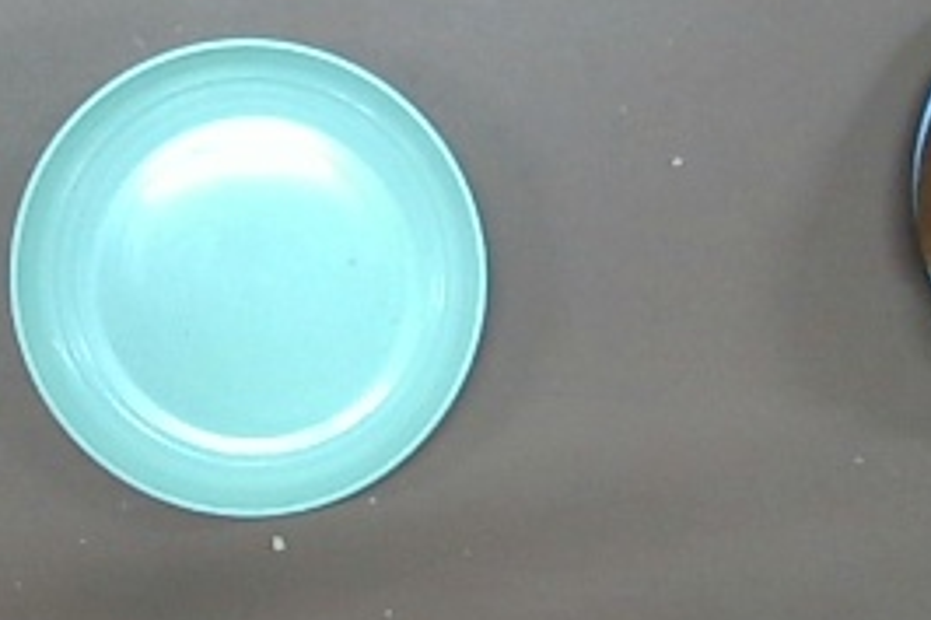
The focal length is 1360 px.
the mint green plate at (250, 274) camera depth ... 58.1 centimeters
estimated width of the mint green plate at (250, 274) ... 19.7 centimeters
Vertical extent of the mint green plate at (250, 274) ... 1.9 centimeters
